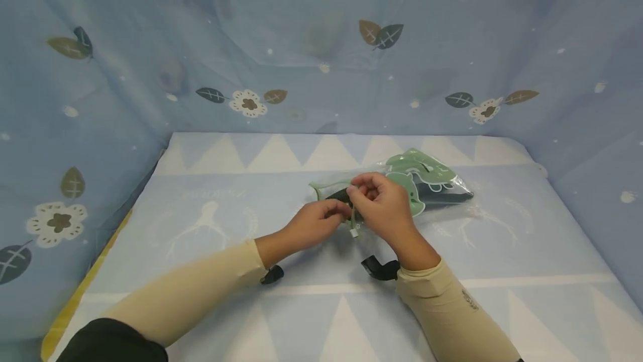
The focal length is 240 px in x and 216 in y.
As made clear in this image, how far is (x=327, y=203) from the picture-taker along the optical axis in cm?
40.0

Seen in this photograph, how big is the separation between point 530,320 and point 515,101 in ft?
1.83

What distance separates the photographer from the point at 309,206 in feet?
1.30

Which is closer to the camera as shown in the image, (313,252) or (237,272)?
(237,272)

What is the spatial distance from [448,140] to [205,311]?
0.70 meters

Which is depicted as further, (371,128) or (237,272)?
(371,128)

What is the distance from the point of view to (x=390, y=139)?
689 mm

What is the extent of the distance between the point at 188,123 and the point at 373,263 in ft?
2.19

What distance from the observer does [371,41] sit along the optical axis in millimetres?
476

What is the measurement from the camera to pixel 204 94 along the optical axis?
1.977 ft

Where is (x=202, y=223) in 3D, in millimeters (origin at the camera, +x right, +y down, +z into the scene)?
(-265, 101, 517)

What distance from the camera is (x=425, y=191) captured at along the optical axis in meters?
0.54

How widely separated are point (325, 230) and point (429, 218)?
0.27 meters

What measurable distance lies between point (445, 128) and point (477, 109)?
8.6 centimetres

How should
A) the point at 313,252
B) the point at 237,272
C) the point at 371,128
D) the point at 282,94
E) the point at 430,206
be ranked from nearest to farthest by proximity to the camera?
the point at 237,272, the point at 313,252, the point at 430,206, the point at 282,94, the point at 371,128

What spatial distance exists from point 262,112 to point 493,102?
1.955 feet

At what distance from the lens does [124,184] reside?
0.57 m

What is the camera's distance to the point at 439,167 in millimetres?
560

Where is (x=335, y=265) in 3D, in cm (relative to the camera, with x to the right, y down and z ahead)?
(2.3, 18.2, 46.3)

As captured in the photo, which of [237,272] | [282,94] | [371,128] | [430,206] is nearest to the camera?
[237,272]

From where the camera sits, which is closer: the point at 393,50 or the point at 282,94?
the point at 393,50

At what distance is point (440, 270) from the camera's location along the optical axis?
1.045ft

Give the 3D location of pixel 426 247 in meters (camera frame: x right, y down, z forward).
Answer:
(0.145, 0.103, 0.335)
